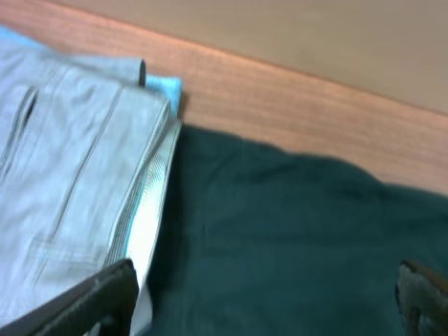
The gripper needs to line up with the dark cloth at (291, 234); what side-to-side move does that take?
The side offset from the fingertips to the dark cloth at (291, 234) works out to 0.025 m right.
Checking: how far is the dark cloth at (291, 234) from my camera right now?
The estimated depth of the dark cloth at (291, 234) from the camera is 0.347 m.
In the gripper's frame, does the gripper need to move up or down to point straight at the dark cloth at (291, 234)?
In the gripper frame, pointing straight at the dark cloth at (291, 234) requires the gripper to move down.
